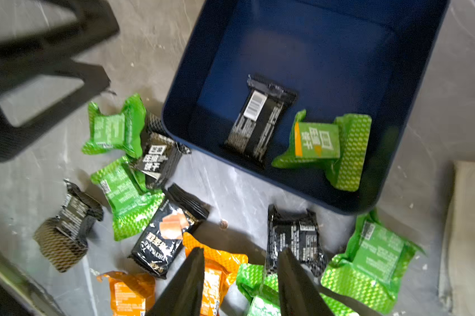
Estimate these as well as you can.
Is the black cookie packet @ (180, 213) located at the right of the gripper, in this picture? True or false?
Answer:
False
How far are the fingers' ends from the orange cookie packet @ (222, 262)? Roughly is fine. Don't use digits.
Answer:
Ten centimetres
How much farther forward along the approach axis is the black cookie packet @ (180, 213) than the fingertips? Roughly is fine. Don't use digits.
Answer:
Nine centimetres
